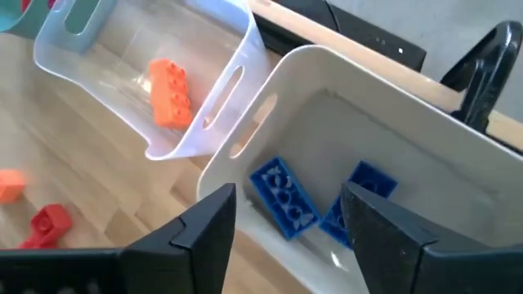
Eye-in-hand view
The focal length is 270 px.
What's the depth to the blue studded toy brick @ (283, 195)?
Options: 23 centimetres | 41 centimetres
Answer: 23 centimetres
How far to the side of the end effector does the orange block @ (11, 176) lie?
Options: left by 35 centimetres | right by 35 centimetres
Answer: left by 35 centimetres
Vertically, in the gripper's view, how far is the blue studded toy brick @ (283, 195) from the jaws' center line?
Options: down by 6 centimetres | up by 6 centimetres
Answer: down by 6 centimetres
Please estimate how far the orange block @ (11, 176) lies ahead of the gripper tips along its pointing axis.
Options: 22 centimetres | 48 centimetres
Answer: 22 centimetres
